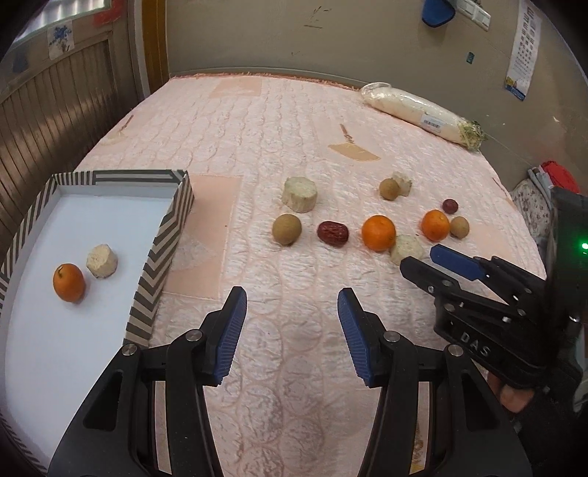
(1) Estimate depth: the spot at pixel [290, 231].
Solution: The range from the camera to the spot at pixel [290, 231] is 179 mm.
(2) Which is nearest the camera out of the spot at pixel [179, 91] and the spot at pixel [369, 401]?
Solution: Of the spot at pixel [179, 91] and the spot at pixel [369, 401], the one in front from the camera's view is the spot at pixel [369, 401].
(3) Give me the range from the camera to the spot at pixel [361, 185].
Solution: The image puts the spot at pixel [361, 185] at a depth of 248 mm.
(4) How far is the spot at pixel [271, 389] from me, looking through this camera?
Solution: The camera is separated from the spot at pixel [271, 389] by 125 mm.
